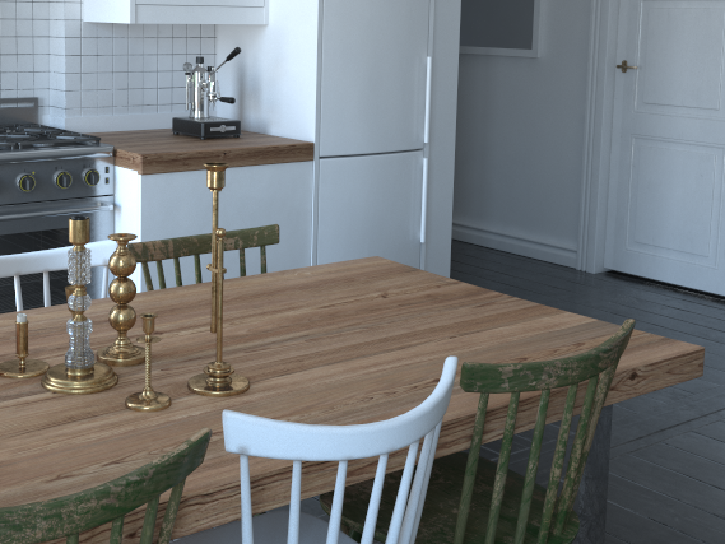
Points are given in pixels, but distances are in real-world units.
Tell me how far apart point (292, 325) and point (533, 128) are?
4.25m

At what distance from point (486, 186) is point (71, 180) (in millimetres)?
3397

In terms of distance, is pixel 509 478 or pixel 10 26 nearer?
pixel 509 478

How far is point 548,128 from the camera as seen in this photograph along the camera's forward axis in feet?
20.9

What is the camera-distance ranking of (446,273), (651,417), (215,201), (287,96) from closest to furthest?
(215,201), (651,417), (287,96), (446,273)

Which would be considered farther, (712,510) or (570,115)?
(570,115)

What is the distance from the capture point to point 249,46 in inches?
182

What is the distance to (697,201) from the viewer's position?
229 inches

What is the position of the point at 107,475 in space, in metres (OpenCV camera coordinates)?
(-0.37, 0.30, 1.65)

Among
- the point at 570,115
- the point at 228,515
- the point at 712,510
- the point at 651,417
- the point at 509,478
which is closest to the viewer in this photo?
the point at 228,515

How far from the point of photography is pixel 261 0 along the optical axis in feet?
14.6

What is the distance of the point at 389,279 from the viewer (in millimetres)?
2907

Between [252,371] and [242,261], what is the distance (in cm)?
84

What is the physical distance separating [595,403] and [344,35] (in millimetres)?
2549

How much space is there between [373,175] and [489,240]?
91.9 inches

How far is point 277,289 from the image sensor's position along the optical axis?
2.76m

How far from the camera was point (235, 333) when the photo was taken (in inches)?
94.3

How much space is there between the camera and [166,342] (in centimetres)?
231

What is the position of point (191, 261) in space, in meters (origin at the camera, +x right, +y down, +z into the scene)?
(-0.63, -0.04, 4.11)

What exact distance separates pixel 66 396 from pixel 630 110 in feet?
15.1

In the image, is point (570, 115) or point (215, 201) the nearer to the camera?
point (215, 201)

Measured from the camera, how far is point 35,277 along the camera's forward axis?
3.91 meters

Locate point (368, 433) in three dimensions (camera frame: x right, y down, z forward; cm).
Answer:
(1, 23, 163)
